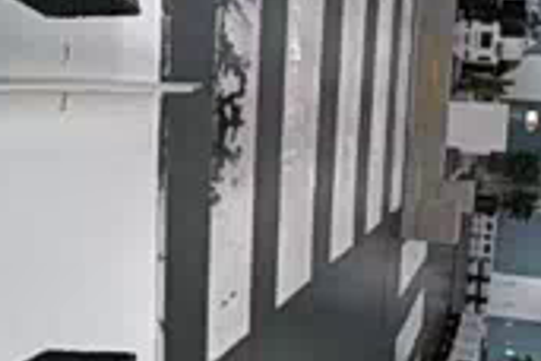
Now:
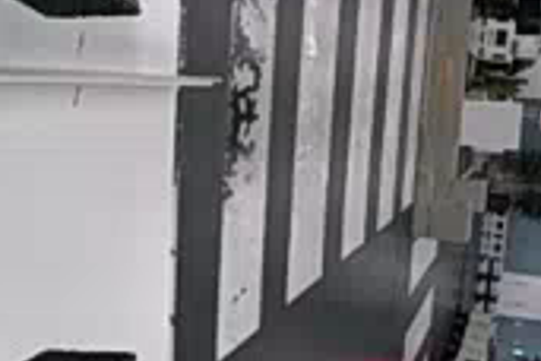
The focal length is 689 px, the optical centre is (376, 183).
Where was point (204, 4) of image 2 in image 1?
[185, 13]
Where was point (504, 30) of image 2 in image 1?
[489, 32]
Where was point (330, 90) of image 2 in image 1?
[316, 94]
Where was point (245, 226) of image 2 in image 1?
[233, 230]
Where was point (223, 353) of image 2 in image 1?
[213, 356]
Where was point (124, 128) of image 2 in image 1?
[111, 134]
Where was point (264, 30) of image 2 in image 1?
[248, 36]
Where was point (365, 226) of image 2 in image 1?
[353, 229]
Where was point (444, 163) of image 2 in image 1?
[431, 165]
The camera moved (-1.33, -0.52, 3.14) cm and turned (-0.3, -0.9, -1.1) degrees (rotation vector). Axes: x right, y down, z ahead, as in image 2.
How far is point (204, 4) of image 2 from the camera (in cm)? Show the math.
Match in image 1: (185, 13)
Lens distortion: small
Without the rotation = (185, 13) rotated by (0.3, 0.9, 1.1) degrees = (200, 6)
Parallax in x = 200 − 204 = -4 px, too small to triangulate
Estimated depth ≈ 219.5 cm
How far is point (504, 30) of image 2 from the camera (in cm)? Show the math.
Match in image 1: (489, 32)
Lens distortion: small
Without the rotation = (489, 32) rotated by (0.3, 0.9, 1.1) degrees = (503, 30)
Parallax in x = 503 − 504 = -1 px, too small to triangulate
Estimated depth ≈ 889.9 cm
